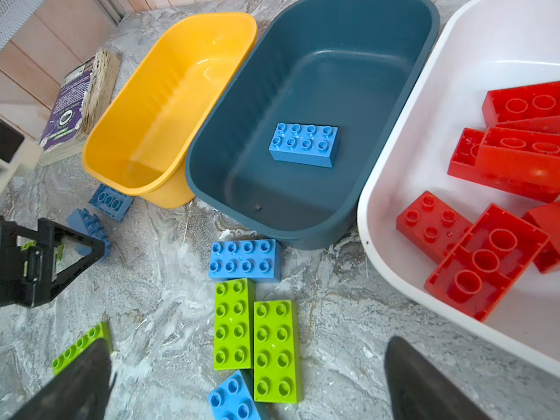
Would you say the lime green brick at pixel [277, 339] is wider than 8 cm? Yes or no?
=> no
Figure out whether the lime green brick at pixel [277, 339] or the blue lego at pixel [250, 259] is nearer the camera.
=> the lime green brick
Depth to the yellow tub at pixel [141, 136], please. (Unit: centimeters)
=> 41.8 cm
